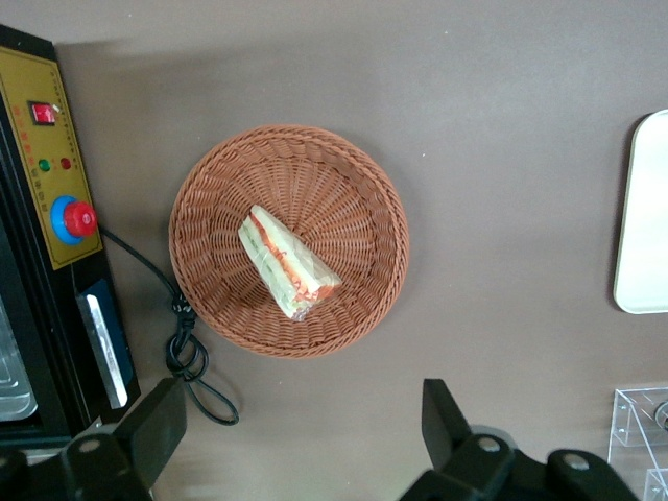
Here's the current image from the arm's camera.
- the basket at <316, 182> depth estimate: 507 mm.
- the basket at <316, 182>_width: 288 mm.
